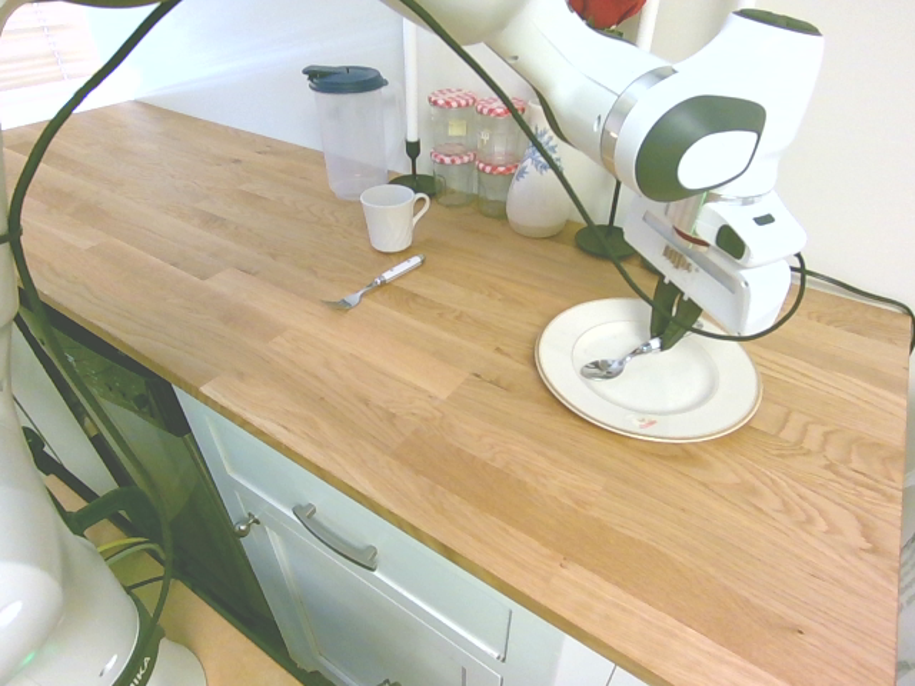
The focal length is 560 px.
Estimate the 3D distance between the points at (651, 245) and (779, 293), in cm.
15.0
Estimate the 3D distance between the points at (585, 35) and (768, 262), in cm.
24.2
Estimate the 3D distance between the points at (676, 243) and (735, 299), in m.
0.088
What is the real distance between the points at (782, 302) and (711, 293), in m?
0.062
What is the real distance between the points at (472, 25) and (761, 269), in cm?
33.3
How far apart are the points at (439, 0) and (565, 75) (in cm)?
21.5
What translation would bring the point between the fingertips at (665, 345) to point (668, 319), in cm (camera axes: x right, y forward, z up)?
-0.7, -2.8, 2.9
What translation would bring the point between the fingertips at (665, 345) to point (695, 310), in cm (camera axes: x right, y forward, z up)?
0.9, -6.3, 3.7
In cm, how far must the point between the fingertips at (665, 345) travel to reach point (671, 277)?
9.4
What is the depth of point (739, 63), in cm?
40.3
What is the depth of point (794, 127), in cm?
44.6
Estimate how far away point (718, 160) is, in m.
0.418
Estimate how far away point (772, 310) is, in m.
0.506
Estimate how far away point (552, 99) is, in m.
0.481
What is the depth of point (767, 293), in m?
0.491
